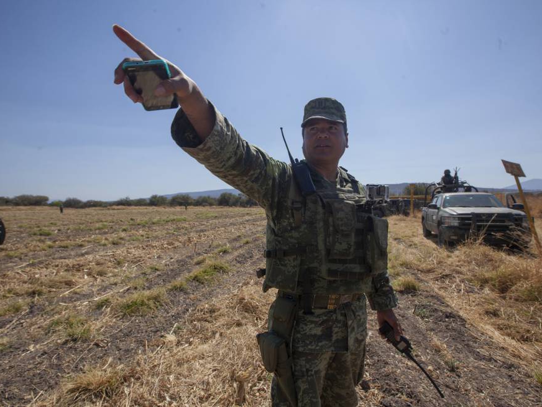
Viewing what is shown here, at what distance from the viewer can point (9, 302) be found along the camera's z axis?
185 inches

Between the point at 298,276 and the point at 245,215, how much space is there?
2284 cm

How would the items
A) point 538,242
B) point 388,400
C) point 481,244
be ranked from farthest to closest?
point 481,244
point 538,242
point 388,400

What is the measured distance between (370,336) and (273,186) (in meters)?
3.13

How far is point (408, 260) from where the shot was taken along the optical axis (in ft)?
23.0

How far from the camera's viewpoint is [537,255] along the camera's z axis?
598 centimetres

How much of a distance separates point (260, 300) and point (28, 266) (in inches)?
239

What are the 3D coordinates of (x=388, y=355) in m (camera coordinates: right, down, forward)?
(1.32, 1.72, 3.28)

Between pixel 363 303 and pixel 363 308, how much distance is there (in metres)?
0.04

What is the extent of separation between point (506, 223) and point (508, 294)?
3.81 metres

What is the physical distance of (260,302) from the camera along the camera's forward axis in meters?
4.44

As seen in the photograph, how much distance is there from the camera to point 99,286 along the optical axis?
555 centimetres

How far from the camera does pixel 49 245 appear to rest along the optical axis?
370 inches

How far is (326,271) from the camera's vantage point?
5.15 feet

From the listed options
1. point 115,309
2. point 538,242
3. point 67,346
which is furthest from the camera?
point 538,242

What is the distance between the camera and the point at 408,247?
919 centimetres

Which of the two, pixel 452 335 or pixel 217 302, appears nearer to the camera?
pixel 452 335

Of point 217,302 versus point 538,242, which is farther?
point 538,242

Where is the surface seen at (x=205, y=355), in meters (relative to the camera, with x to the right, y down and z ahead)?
(-0.72, 1.66, 3.12)

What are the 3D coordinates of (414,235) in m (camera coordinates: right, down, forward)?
(5.56, 1.24, 11.27)

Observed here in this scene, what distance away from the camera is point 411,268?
22.1 feet

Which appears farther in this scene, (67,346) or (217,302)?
(217,302)

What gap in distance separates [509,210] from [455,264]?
9.99 ft
